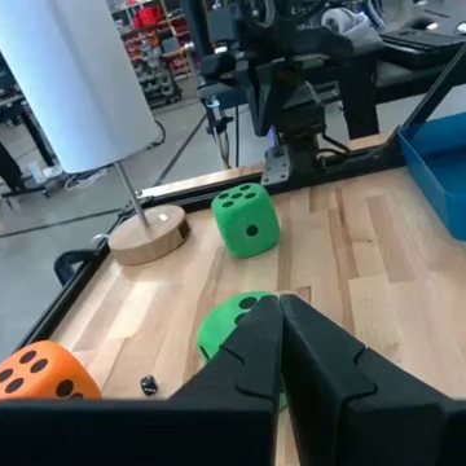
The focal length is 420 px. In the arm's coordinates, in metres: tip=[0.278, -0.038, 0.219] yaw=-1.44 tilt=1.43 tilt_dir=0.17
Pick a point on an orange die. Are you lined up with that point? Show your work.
Orange die: at (40, 373)
Spot straight below the gripper: below the picture
Gap right in the picture ≈ -0.246 m
Gap up in the picture ≈ 0.187 m
Picture right, in the arm's axes = (cos(yaw), sin(yaw)) = (cos(-1.44), sin(-1.44)) = (0.130, -0.991)
Picture up, in the arm's axes = (-sin(yaw), cos(yaw)) = (0.991, 0.130)
Move = gap right × picture right + gap up × picture up = -0.246 × (0.130, -0.991) + 0.187 × (0.991, 0.130) = (0.153, 0.268) m
New position = tip + move = (0.278, -0.038) + (0.153, 0.268) = (0.431, 0.230) m
Distance to move = √(0.153² + 0.268²) = 0.309 m
Lined up (within 0.02 m)? 0.309 ≥ 0.02, so no
